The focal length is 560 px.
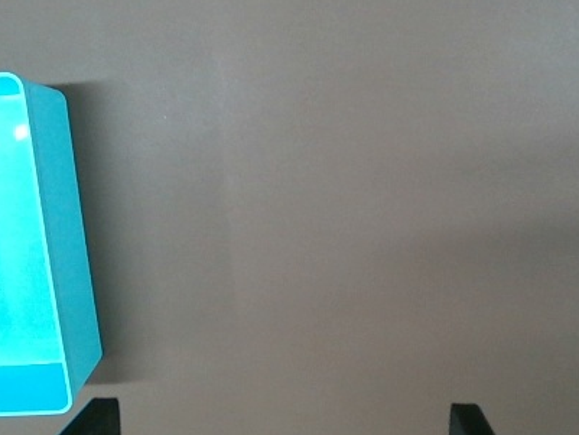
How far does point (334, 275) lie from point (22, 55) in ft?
1.309

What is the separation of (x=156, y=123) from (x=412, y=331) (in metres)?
0.355

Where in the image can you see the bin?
[65,233]

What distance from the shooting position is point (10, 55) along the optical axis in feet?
1.950

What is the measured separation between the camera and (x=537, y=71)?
557mm

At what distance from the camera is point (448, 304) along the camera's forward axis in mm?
605

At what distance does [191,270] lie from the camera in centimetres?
62.0

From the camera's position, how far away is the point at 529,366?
0.610 m

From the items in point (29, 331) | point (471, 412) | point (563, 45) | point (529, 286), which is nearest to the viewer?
point (471, 412)

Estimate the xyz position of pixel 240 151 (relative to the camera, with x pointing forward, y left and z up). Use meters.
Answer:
(0.594, 0.051, 0.070)

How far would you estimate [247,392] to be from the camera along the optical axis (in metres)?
0.639

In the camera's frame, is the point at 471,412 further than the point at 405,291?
No

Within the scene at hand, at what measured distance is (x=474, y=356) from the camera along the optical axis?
612mm

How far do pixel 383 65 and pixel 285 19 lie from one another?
11.0cm

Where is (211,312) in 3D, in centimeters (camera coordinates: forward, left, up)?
(62.6, 8.6, -10.6)

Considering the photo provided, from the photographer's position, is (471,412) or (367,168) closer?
(471,412)

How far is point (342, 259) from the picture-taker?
60.5cm

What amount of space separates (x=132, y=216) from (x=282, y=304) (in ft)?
0.619
